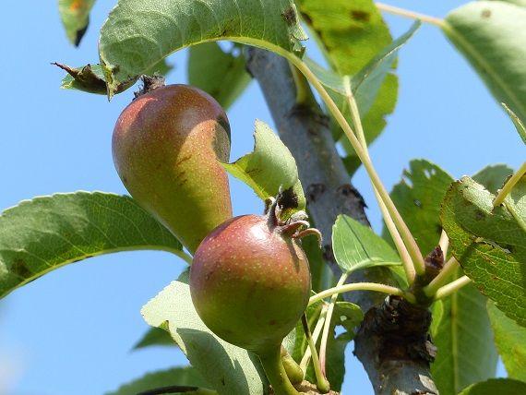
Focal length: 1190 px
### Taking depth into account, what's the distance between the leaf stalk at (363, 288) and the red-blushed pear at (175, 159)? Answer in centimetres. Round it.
8 cm

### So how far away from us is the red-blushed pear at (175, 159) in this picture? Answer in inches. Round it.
12 in

